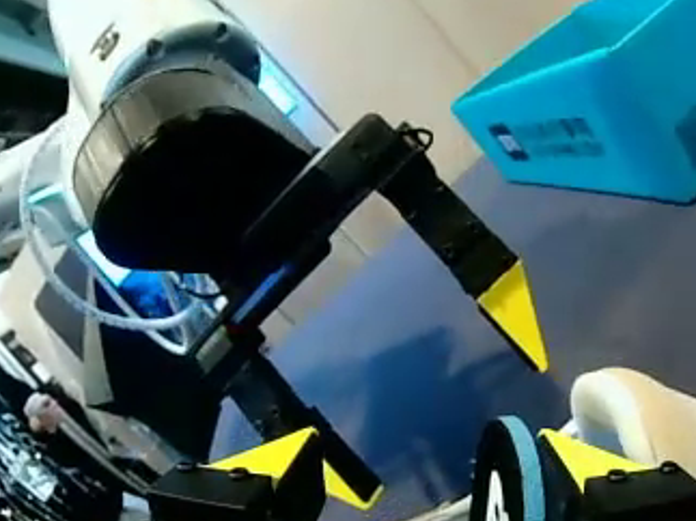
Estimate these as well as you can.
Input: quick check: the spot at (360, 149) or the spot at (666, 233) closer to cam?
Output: the spot at (360, 149)
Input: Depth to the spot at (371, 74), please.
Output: 1846 mm
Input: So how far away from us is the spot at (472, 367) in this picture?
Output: 360 mm
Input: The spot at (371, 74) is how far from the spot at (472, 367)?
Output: 1734 mm
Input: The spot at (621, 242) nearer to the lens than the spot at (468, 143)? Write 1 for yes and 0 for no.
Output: 1
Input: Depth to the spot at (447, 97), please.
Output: 1884 mm
